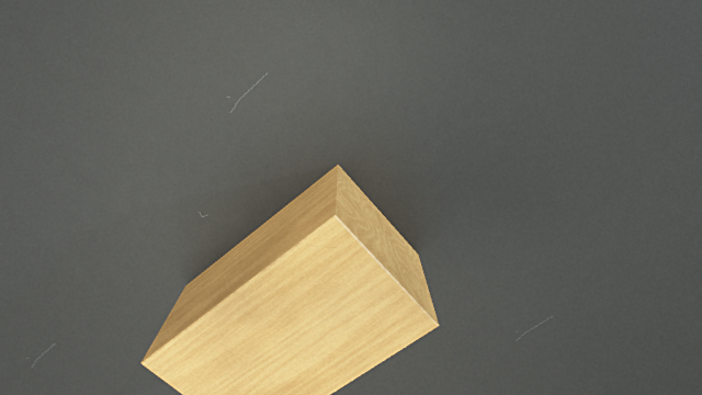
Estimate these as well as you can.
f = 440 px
Query: Can you tell how far the block @ (297, 302) is from the camera in mm? Leave out the unit.
Result: 131
Query: Which is the far one, the spot at pixel (216, 316) or the spot at pixel (695, 336)?
Result: spot at pixel (695, 336)
Query: Please compute the straight-line distance between the spot at pixel (59, 239) and the block @ (297, 302). Measure in mm. Leave out the unit.
Result: 107
Query: depth of the spot at pixel (59, 239)
Measure in mm. Leave out the unit.
Result: 171
Query: depth from camera for the spot at pixel (498, 90)
Measure in mm. Leave out the unit.
Result: 150
